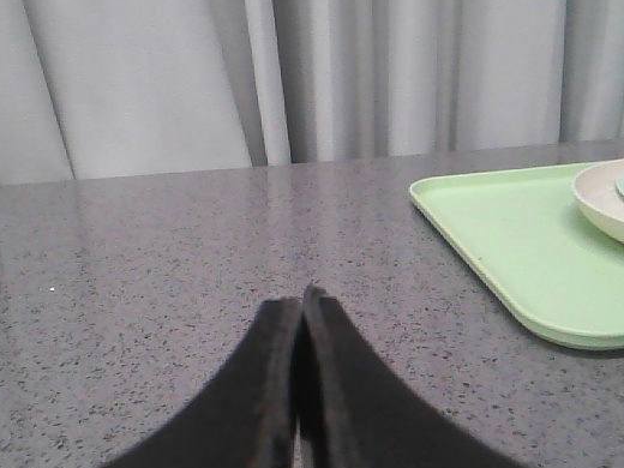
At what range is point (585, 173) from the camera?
464 mm

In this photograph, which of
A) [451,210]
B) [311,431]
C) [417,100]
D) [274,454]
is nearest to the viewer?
[274,454]

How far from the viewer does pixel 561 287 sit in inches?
13.81

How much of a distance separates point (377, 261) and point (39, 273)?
0.778 feet

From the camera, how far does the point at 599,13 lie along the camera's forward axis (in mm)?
622

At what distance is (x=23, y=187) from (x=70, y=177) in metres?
0.048

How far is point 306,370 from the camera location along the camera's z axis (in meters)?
0.107

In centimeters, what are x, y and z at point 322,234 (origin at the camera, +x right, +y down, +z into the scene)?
(0.8, 0.0, 45.1)

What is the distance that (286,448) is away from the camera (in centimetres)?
8.2

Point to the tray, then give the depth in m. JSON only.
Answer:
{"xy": [514, 240], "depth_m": 0.416}

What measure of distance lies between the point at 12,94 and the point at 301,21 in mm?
308

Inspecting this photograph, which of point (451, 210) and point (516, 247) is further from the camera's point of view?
point (451, 210)

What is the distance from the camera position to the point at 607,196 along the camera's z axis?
0.464 meters

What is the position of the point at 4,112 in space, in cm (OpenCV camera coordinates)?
(-31.9, -12.6, 60.1)

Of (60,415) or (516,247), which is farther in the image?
(516,247)

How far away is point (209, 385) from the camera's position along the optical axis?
0.276 ft

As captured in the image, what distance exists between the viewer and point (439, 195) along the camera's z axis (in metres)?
0.512

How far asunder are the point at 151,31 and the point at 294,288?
1.187 feet
